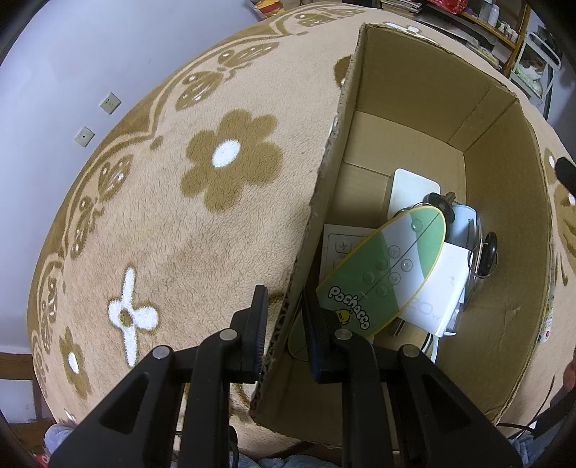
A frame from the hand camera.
the spot at column 345, row 61 distance to camera: 221 mm
distance from the spot at column 345, row 61 to the spot at column 187, row 207: 271 mm
distance from the spot at column 191, row 267 to the spot at column 160, row 176: 119 mm
front-most of the spot at column 241, row 89, the spot at column 191, row 267: the spot at column 191, row 267
point-to-point distance the spot at column 152, row 273–the spot at column 368, row 145: 248 mm
